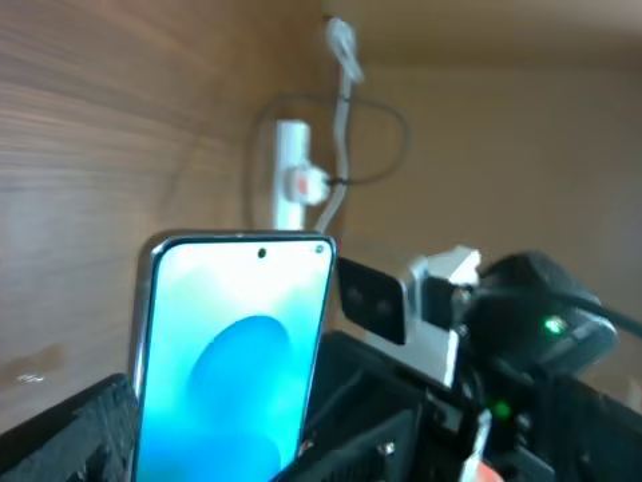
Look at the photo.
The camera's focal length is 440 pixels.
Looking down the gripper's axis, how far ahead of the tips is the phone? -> Moving straight along its axis, the tool tip reaches the level of the phone after 34 millimeters.
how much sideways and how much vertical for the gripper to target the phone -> Pointing the fingers straight at the phone calls for a shift of 30 millimeters left and 7 millimeters up.
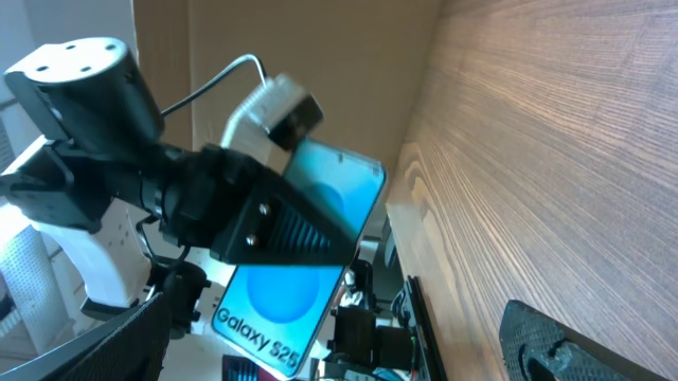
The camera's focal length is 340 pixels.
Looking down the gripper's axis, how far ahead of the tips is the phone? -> Moving straight along its axis, the tool tip reaches the level of the phone after 95 millimeters.
